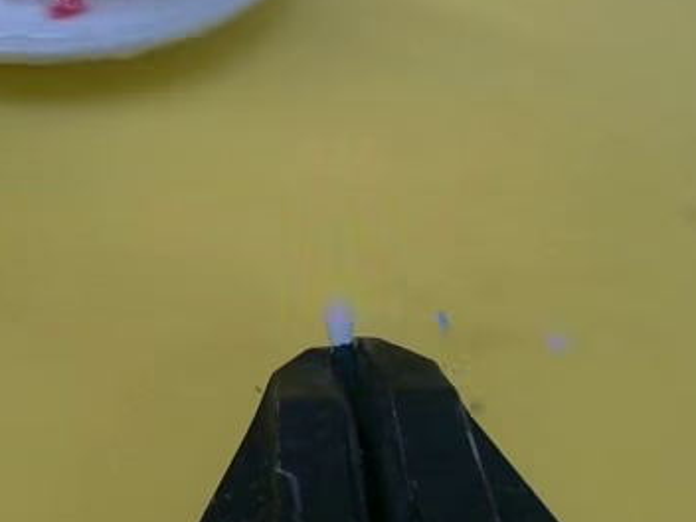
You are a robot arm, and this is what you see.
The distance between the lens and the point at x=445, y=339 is 12.8 cm.
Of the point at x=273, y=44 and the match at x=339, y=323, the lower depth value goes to the match at x=339, y=323.
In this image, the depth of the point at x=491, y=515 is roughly 6.5 cm.
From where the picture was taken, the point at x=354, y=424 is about 7.5 cm away.
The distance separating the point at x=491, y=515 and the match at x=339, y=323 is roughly 6.3 cm.
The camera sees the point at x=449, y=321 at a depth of 13.0 cm.
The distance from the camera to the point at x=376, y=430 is 7.5 cm.
